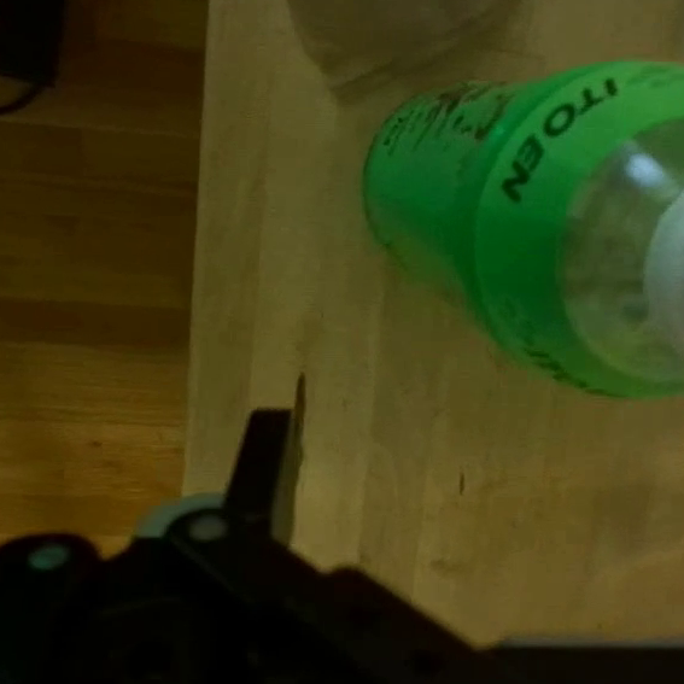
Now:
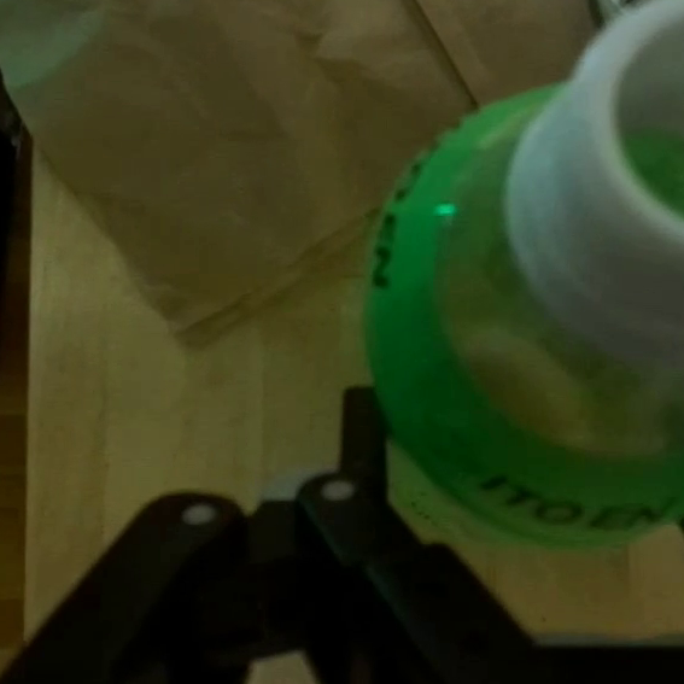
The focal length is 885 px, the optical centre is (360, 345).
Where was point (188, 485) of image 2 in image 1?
[331, 222]
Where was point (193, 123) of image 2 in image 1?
out of view
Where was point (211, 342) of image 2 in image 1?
[362, 98]
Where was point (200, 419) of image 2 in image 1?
[346, 166]
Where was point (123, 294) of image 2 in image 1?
[289, 46]
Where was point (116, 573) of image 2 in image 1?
on the gripper
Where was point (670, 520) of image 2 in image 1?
on the gripper
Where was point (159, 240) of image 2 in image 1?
out of view
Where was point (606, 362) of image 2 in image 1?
moved
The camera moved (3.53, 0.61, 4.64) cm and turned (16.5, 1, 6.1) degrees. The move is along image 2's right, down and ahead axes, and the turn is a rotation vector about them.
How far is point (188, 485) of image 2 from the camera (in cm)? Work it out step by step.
Match in image 1: (331, 222)
Lens distortion: small
Without the rotation = (331, 222) rotated by (-16.5, -1, -6.1) degrees = (316, 483)
Shift in x = 316 - 188 = 128 px
Pixels from centre = 316 - 360 = -44 px
Depth = (focal length * move right - pixels from centre * move ahead) / shift = (885 * 3.53 - (-44) * 4.64) / 128 = (3124.05 - (-204.16)) / 128 = 3328.21 / 128 = 26.0 cm
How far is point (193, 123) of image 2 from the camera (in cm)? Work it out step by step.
Match in image 1: out of view, so can't triangulate
Estimated depth: about 25.4 cm
